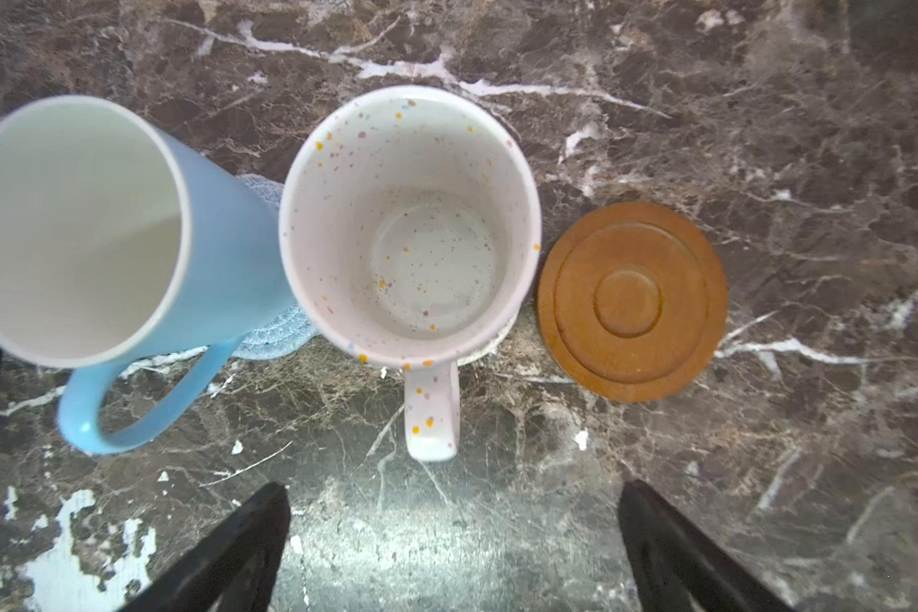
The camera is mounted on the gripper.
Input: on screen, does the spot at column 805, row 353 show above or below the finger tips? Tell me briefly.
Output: The spot at column 805, row 353 appears above the finger tips in the image.
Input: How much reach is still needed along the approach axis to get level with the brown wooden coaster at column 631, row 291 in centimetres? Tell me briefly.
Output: 12.3cm.
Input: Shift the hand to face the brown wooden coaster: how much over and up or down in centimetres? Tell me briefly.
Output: 10.9cm to the right and 0.1cm up, then it's aligned.
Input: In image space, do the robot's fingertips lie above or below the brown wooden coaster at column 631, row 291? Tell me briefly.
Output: The robot's fingertips appear below the brown wooden coaster at column 631, row 291 in the photo.
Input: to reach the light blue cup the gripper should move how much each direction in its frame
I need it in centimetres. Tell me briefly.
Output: Should be 15.6cm to the left, 3.5cm up and 9.9cm forward.
